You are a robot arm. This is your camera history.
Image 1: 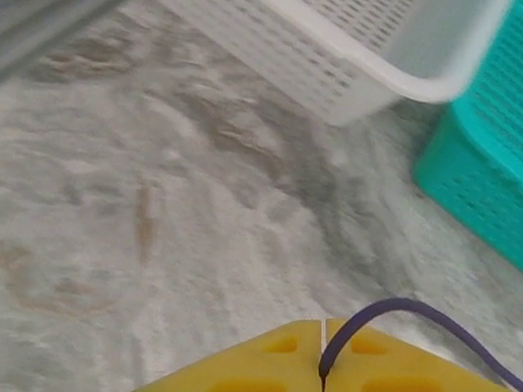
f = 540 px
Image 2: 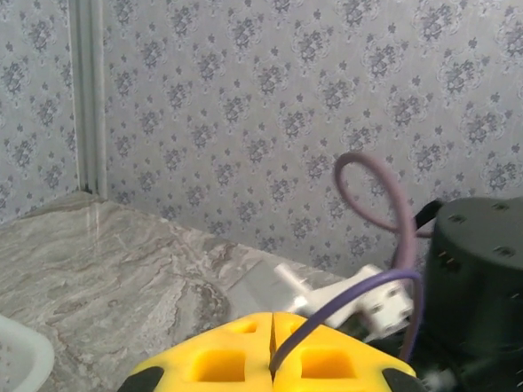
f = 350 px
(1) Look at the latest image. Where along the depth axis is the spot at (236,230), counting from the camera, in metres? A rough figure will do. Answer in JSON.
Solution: {"result_m": 0.73}
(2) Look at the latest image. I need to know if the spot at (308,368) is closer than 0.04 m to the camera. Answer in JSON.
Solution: {"result": false}
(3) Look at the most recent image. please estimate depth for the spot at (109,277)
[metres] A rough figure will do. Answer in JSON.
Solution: {"result_m": 0.51}
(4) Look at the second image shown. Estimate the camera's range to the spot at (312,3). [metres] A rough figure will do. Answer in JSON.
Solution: {"result_m": 0.54}
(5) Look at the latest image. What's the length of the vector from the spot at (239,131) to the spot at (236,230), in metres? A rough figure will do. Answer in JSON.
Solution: {"result_m": 0.21}
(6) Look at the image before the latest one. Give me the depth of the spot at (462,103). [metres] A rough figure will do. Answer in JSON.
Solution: {"result_m": 0.28}
